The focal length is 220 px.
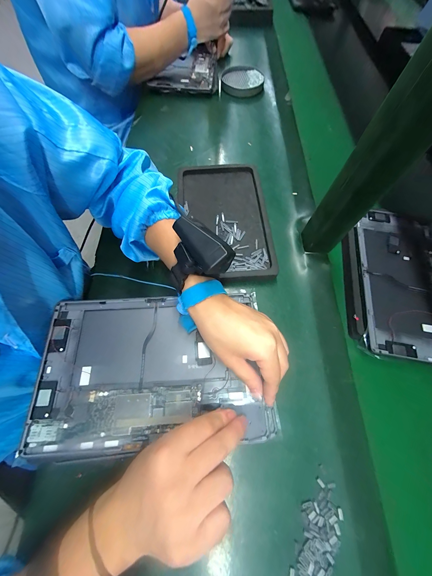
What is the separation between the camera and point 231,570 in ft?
0.718

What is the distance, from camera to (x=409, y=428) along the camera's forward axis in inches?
11.03

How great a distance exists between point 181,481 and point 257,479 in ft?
0.475

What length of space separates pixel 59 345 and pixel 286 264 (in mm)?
341

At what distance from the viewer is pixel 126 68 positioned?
47.8 centimetres

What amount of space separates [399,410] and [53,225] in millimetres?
487

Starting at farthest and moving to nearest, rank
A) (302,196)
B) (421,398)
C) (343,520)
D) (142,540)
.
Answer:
(302,196) > (421,398) > (343,520) > (142,540)

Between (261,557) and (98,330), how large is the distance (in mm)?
303

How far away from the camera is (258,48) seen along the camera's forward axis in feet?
2.111

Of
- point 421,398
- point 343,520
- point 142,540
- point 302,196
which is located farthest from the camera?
point 302,196

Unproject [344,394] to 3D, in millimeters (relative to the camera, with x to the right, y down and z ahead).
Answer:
(167, 139, 282)

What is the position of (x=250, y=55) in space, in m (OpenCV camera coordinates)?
(0.105, -0.702, 0.652)

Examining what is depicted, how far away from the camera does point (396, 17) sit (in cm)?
89.4

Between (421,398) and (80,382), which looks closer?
(80,382)

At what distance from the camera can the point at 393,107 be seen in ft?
0.681

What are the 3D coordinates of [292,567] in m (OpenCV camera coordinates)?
(0.077, 0.282, 0.218)

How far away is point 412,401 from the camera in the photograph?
11.40 inches

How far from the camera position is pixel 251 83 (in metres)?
0.547

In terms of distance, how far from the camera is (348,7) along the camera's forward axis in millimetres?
778

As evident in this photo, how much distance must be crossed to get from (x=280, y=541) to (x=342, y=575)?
2.62 inches

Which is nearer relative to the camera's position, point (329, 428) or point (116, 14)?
point (329, 428)

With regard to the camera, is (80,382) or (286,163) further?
(286,163)

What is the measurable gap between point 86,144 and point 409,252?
18.92 inches
